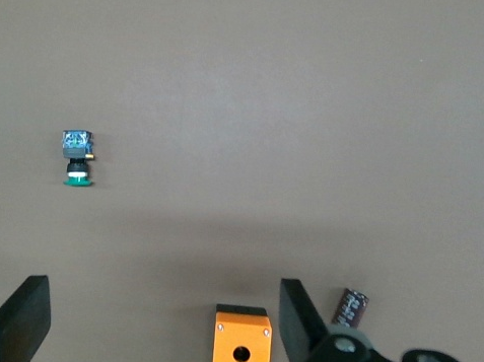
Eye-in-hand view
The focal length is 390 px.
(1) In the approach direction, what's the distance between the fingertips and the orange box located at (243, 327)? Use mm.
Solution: about 315 mm
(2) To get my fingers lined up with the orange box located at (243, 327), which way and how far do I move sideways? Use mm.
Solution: 76 mm to the right
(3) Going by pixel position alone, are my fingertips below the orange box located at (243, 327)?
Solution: no
